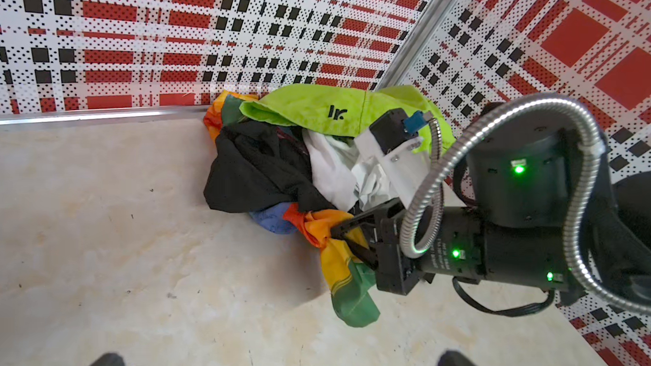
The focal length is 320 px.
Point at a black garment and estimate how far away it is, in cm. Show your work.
Location: (259, 169)
Opposite edges: (269, 124), (269, 207)
Span in the image = 207 - 124 = 83 px
Physical span ≈ 11.4 cm
Distance from the camera = focal length * physical span / span in the image = 320 * 11.4 / 83 = 44.0 cm
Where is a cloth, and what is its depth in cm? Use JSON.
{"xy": [326, 109], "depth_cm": 46.1}
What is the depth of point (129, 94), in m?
0.552
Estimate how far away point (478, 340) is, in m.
0.505
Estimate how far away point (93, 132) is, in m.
0.472
